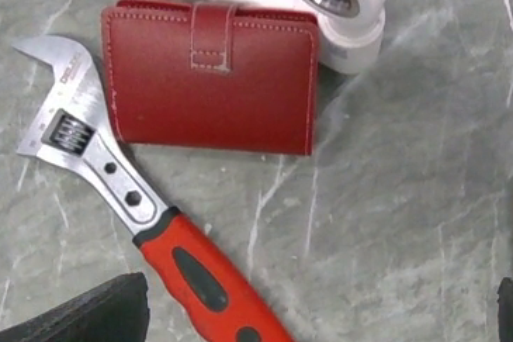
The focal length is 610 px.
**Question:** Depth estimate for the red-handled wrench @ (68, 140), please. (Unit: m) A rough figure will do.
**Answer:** 0.32m

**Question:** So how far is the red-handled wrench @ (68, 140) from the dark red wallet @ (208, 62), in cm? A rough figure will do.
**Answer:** 9cm

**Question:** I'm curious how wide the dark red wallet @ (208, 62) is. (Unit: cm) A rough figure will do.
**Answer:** 7cm

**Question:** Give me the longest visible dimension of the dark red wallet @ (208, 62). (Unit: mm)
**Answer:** 103mm

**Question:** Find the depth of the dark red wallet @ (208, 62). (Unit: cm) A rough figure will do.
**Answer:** 29cm

